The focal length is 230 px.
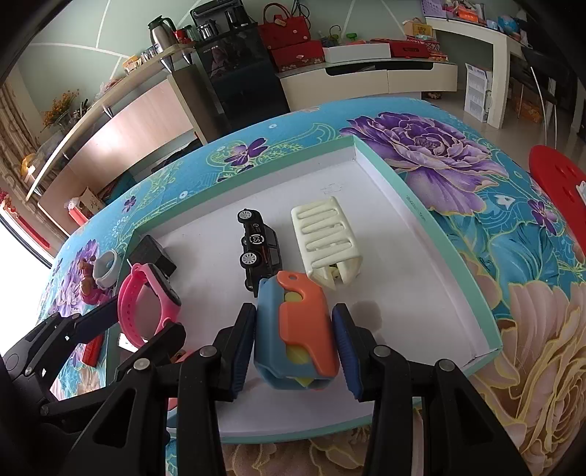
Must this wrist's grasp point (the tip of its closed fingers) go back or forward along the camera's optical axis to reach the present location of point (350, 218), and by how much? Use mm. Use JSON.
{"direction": "forward", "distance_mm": 57}

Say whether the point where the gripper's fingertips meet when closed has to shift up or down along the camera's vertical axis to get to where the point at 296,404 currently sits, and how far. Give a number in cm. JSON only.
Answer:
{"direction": "down", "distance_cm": 5.9}

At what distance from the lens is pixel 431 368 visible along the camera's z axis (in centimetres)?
6.8

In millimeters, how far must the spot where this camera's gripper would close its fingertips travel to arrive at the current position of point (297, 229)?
50

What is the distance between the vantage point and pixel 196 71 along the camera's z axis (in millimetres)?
925

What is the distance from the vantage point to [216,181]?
282 mm

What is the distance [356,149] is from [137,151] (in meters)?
1.57

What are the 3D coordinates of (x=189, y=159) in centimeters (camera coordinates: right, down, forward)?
(-18.4, -16.7, 34.8)

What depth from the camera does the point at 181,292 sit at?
0.19m

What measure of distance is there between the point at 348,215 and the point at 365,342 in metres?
0.13

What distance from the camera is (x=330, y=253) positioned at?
116mm

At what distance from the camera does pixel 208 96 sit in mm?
1091

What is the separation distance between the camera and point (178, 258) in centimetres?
22.1

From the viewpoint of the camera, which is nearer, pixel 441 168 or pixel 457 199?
pixel 457 199

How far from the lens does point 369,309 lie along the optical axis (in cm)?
13.9

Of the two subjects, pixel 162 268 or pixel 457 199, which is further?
pixel 162 268

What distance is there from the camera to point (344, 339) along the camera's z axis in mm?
91

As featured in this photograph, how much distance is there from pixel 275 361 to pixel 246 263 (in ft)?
0.23

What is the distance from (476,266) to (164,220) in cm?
32.0

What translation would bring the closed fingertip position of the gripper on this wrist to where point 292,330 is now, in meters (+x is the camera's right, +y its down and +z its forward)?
(-0.001, 0.001, -0.026)

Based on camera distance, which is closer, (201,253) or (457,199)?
(457,199)

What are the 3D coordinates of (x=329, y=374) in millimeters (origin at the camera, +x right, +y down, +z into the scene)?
(17, 56, 92)

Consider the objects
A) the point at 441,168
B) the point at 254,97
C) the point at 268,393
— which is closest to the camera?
the point at 268,393

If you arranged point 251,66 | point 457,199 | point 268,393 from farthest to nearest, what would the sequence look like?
point 251,66 → point 457,199 → point 268,393

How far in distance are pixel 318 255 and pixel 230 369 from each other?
0.07 metres

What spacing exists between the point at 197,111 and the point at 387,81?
109.8 centimetres

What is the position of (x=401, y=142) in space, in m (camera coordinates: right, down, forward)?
(0.133, -0.134, 0.227)
